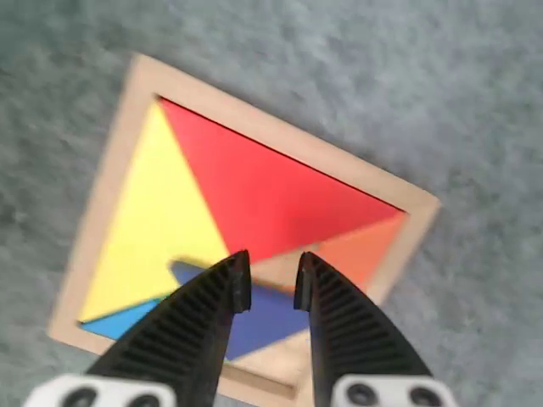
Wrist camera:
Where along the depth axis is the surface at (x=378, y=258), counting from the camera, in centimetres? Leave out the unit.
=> 16.1
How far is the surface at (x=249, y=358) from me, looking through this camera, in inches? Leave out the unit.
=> 7.0
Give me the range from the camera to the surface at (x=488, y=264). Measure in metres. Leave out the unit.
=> 0.171
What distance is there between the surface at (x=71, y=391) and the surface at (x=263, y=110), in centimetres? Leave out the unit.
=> 10.7
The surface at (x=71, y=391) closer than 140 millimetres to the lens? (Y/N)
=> Y.
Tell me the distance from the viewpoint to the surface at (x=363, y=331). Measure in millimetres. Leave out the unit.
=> 92
